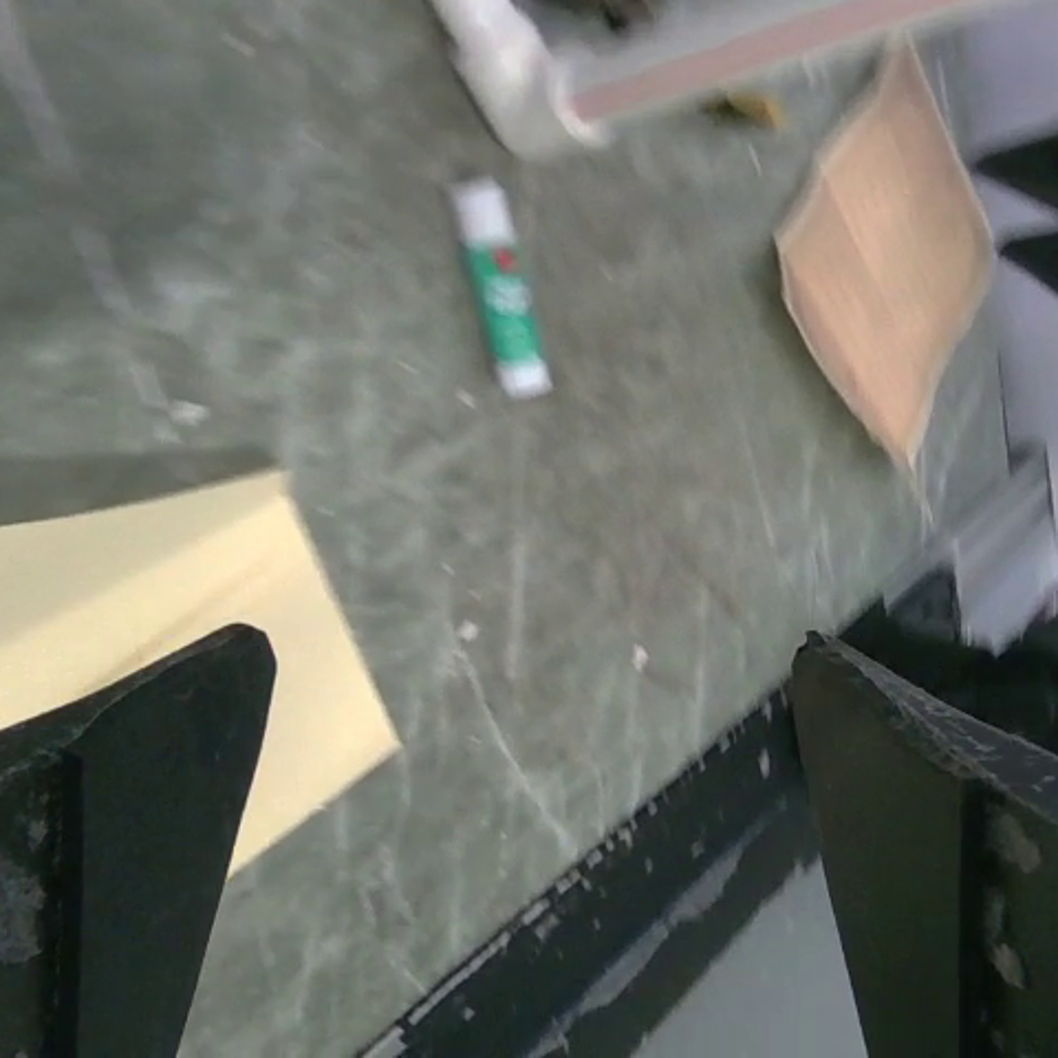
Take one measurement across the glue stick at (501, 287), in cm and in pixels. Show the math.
Real size ~ 8.5 cm
Endpoints: (475, 182), (528, 396)
Size in pixels = sqrt((528 - 475)**2 + (396 - 182)**2) = 220 px
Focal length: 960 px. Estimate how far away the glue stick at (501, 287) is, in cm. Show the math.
Depth = focal length * real size / size in pixels = 960 * 8.5 / 220 = 37.1 cm
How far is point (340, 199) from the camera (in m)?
0.34
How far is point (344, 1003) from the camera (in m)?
0.37
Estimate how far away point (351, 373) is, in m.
0.35
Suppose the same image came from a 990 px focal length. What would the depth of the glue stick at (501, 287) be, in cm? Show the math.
Depth = focal length * real size / size in pixels = 990 * 8.5 / 220 = 38.2 cm
